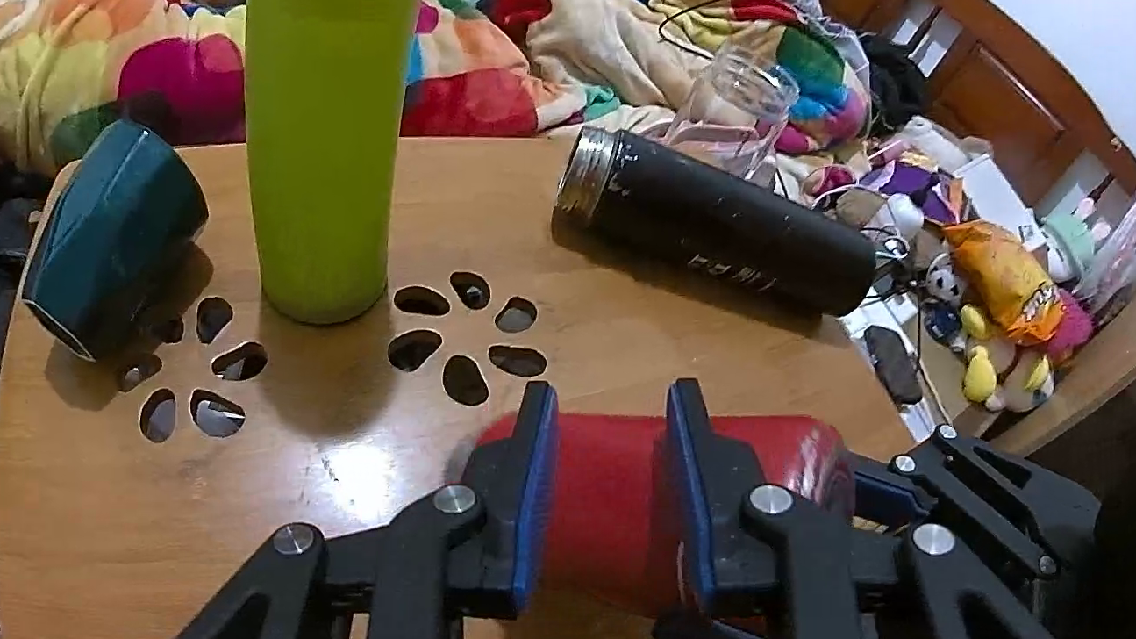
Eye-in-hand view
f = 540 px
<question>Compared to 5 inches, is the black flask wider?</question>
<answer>No.</answer>
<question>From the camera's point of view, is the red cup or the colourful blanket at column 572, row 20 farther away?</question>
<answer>The colourful blanket.</answer>
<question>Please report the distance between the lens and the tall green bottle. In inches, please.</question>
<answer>6.1 inches.</answer>
